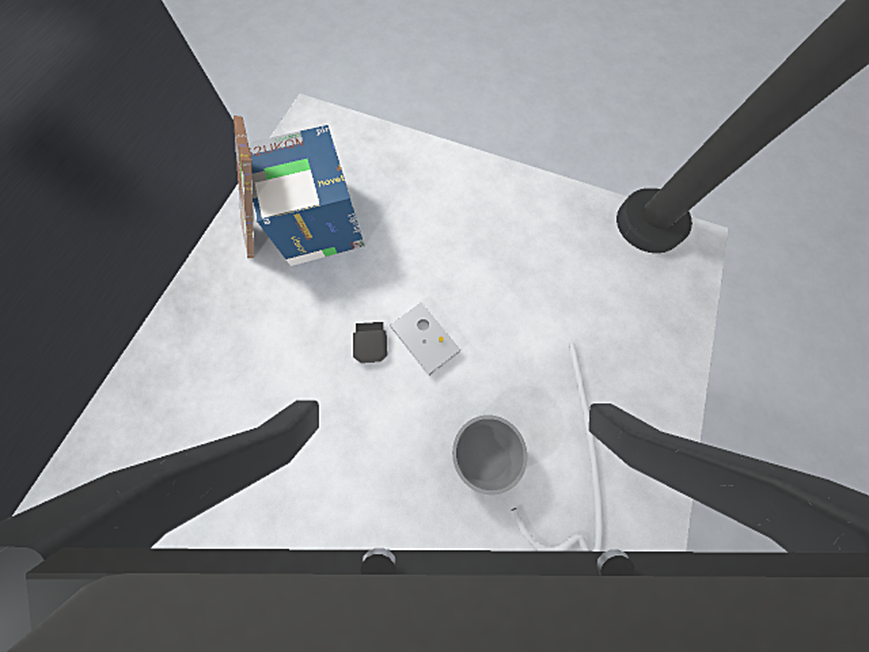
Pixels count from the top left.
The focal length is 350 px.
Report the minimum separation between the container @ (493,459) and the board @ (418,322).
68 millimeters.
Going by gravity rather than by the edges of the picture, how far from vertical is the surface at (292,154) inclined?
90 deg.
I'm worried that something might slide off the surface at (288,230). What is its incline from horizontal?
90 deg.
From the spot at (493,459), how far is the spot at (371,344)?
184 millimeters.
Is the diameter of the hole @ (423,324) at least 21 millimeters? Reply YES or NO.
NO.
